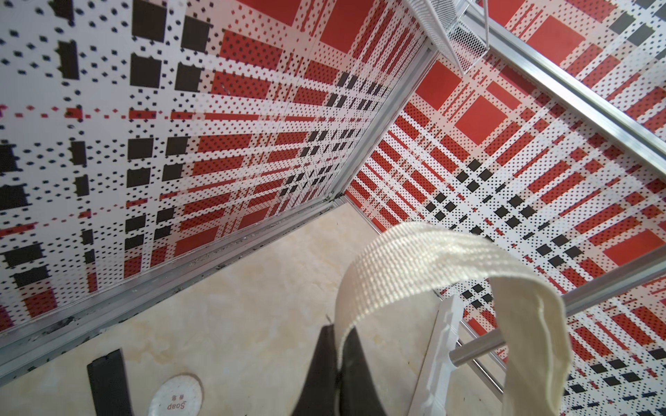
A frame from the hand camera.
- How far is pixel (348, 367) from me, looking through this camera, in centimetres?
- About 6.8cm.
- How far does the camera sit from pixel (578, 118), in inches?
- Looks like 16.4in.
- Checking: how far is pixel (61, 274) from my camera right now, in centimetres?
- Depth: 24.3cm.
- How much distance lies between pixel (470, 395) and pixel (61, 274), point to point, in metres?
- Approximately 0.640m.
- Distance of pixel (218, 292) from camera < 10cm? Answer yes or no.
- No
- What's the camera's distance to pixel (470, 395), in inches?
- Around 17.5in.
